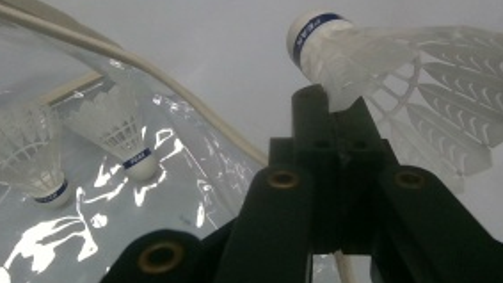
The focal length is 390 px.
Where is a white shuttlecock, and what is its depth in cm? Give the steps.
Location: (7, 152)
Edges: (6, 184), (39, 105)
Apparent span = √((39 − 6)² + (184 − 105)²) = 86 px
Real span ≈ 5.7 cm
Distance = focal length × real span ÷ apparent span = 390 × 5.7 ÷ 86 = 25.8 cm
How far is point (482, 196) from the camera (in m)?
0.434
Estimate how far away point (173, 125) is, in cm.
36.0
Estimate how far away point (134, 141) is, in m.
0.312
